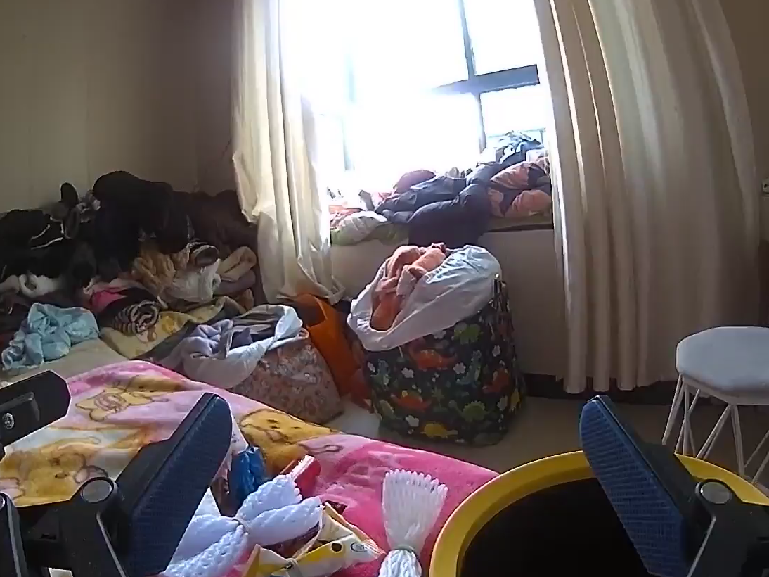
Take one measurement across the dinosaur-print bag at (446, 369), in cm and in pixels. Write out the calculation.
Actual span ≈ 49.0 cm
Edges: (369, 384), (516, 357)
Span in pixels = sqrt((516 - 369)^2 + (384 - 357)^2) = 149 px
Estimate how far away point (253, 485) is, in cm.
36.0
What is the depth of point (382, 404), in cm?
141.7
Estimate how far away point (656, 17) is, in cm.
96.6
